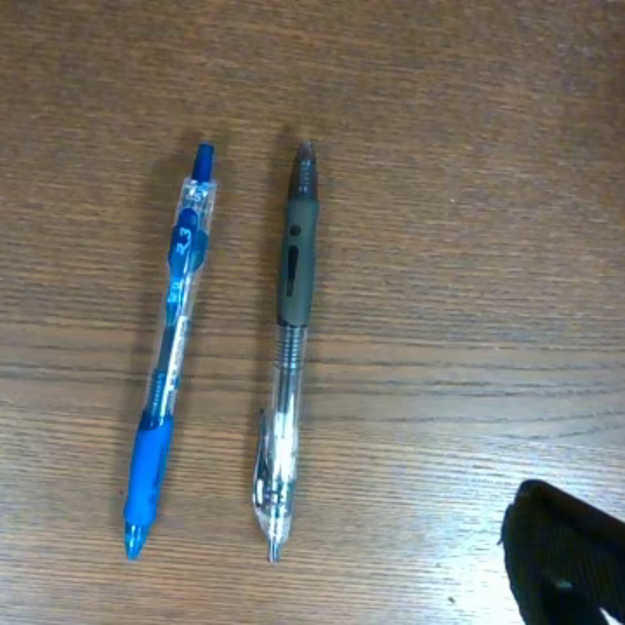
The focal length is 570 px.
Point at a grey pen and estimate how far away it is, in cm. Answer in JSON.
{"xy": [276, 460], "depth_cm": 19.2}
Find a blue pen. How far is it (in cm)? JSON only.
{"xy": [198, 188], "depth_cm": 17.0}
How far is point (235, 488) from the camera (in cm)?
20.3
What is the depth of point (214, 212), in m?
0.182
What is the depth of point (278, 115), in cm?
17.7
